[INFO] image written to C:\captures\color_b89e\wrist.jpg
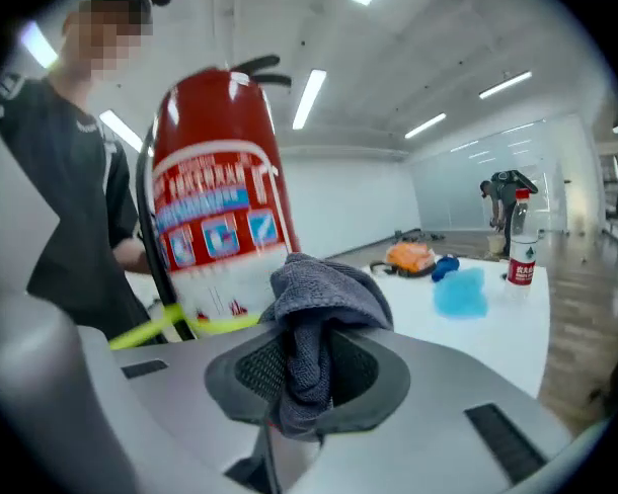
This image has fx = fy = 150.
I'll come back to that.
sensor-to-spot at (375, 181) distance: 13 feet
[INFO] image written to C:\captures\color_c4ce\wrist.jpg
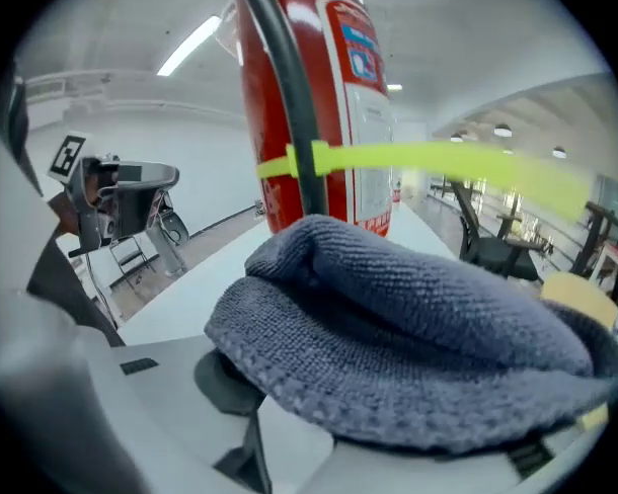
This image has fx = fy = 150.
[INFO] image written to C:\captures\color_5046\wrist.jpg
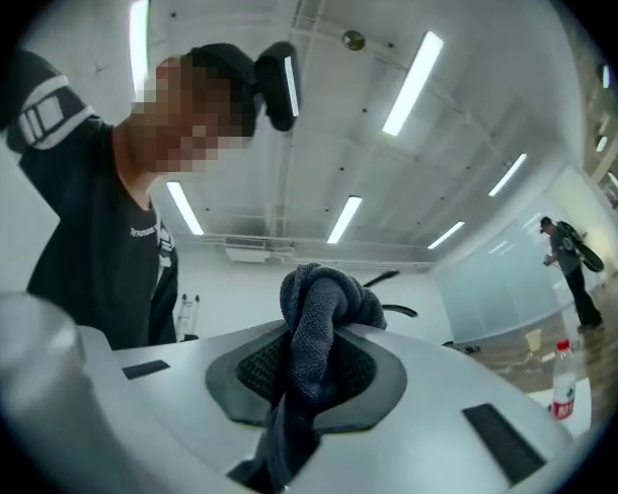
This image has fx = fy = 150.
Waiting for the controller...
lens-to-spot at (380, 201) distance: 11 feet
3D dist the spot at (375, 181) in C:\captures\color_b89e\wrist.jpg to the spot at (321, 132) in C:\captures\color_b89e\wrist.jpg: 7 feet
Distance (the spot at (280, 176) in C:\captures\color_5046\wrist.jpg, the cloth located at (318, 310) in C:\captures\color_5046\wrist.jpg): 9 feet
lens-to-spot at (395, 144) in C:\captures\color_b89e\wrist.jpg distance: 12 feet
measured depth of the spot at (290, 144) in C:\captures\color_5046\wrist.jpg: 7 feet
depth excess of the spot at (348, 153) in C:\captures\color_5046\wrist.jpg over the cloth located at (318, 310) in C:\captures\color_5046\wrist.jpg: 7 feet
